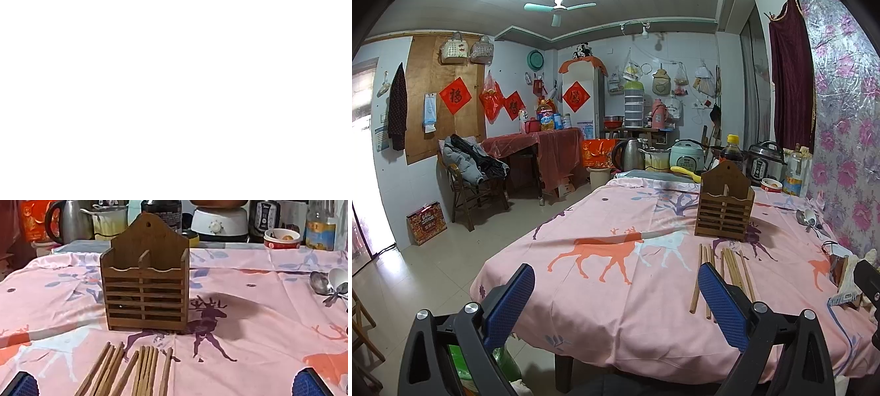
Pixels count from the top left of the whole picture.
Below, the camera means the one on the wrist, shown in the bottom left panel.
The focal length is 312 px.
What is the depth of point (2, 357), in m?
0.466
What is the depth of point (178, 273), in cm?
50.1
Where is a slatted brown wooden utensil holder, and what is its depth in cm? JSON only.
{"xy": [145, 285], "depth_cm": 51.8}
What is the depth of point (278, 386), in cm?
38.5
